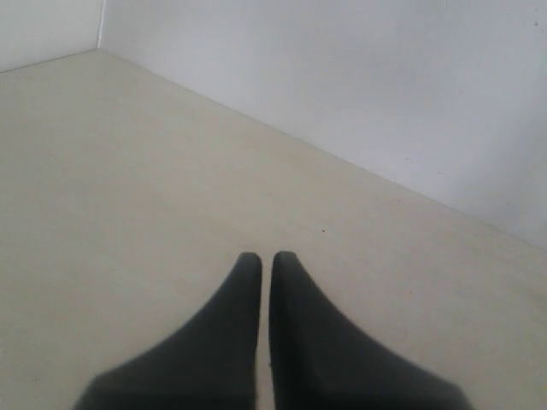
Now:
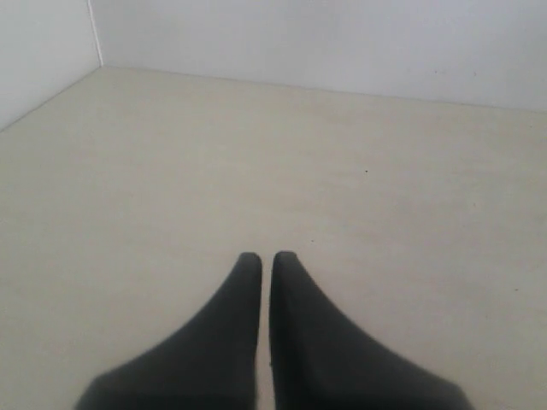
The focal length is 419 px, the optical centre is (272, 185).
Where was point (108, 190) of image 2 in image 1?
[66, 172]
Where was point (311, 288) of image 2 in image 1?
on the gripper
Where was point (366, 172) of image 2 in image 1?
[320, 229]
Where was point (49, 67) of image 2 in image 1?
[42, 32]
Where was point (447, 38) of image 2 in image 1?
[422, 130]
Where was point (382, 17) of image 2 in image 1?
[372, 94]
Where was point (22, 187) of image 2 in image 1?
out of view
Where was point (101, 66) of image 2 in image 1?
[97, 48]
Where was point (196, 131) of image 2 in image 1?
[170, 141]
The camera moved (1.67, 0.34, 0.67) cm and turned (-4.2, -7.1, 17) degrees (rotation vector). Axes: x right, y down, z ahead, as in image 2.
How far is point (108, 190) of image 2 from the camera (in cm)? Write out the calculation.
In image 1: (66, 172)
Lens distortion: small
Without the rotation = (66, 172) rotated by (4.2, 7.1, -17) degrees = (127, 193)
Parallax in x = 127 - 108 = 19 px
Pixels from centre = 127 - 272 = -145 px
Depth = (focal length × move right - pixels from centre × move ahead) / parallax = (419 × 1.67 - (-145) × 0.67) / 19 = (699.73 - (-97.15)) / 19 = 796.88 / 19 = 41.9 cm
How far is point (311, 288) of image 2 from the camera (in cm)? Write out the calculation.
In image 1: it moves with the camera, so can't triangulate
Depth ≈ 9.2 cm
